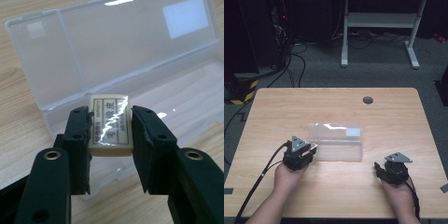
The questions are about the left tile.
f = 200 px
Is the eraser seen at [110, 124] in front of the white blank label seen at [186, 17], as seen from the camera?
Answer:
yes
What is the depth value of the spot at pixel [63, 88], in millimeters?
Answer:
It's about 162 millimeters away.
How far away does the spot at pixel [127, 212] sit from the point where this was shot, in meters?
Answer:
Close to 0.139 meters.
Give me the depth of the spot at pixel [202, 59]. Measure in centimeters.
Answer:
Estimated at 23.9 centimeters.
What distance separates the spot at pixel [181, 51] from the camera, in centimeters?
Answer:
Its depth is about 21.6 centimeters.
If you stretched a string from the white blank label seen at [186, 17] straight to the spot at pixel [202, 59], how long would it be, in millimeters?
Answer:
The distance is about 52 millimeters.
